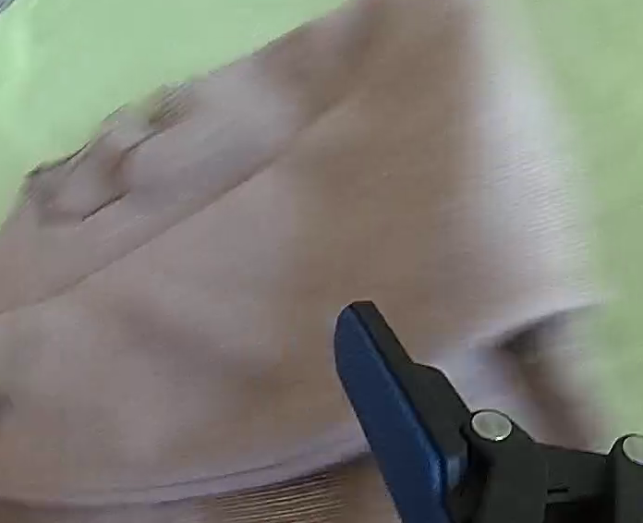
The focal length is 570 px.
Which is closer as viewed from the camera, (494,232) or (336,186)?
(494,232)

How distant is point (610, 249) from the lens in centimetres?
16.9

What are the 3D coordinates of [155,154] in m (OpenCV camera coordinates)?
(-0.093, -0.060, 0.306)

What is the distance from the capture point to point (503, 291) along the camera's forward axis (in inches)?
6.52

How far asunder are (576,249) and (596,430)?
0.055m

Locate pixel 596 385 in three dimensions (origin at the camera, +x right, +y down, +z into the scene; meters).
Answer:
(0.085, 0.040, 0.156)

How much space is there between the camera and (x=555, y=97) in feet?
0.653

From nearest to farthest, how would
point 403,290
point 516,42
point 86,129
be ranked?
point 403,290 < point 516,42 < point 86,129

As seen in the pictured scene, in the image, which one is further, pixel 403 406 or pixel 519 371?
pixel 519 371

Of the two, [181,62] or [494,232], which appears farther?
[181,62]

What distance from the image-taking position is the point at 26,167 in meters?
0.436

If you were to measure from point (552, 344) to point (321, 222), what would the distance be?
10.7 centimetres

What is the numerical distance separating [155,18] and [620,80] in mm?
325

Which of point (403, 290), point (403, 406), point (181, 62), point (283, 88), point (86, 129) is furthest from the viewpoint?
point (86, 129)

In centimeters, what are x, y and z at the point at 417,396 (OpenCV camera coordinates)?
(1.7, 2.4, 9.6)

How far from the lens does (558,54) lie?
0.664ft

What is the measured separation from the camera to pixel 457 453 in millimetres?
84

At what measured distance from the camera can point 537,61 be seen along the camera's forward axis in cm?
20.9

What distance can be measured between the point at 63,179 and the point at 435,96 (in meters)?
0.274

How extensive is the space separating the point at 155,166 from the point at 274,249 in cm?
11.4

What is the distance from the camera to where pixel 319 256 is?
0.727 ft

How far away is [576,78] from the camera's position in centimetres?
19.4
